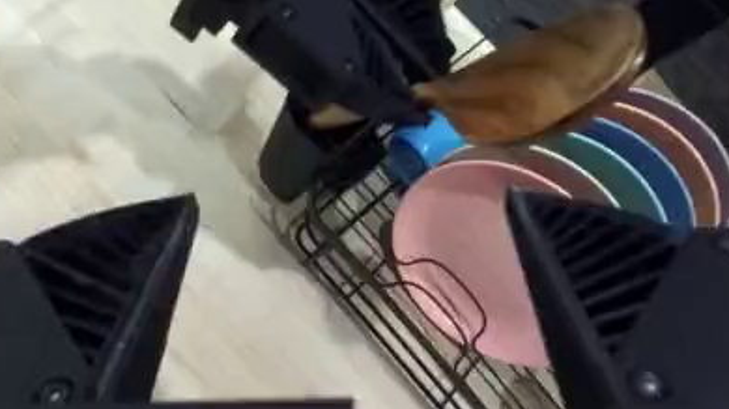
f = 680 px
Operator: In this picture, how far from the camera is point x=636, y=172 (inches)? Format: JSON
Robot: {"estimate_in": 19.0}
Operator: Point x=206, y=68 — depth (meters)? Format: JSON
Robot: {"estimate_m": 0.568}
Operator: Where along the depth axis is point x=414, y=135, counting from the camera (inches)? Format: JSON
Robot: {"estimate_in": 21.4}
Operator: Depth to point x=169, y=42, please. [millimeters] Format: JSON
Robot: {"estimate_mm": 561}
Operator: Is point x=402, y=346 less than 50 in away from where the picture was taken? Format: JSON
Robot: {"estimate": true}
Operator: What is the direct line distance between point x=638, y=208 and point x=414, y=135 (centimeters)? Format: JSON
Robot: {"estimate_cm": 17.2}
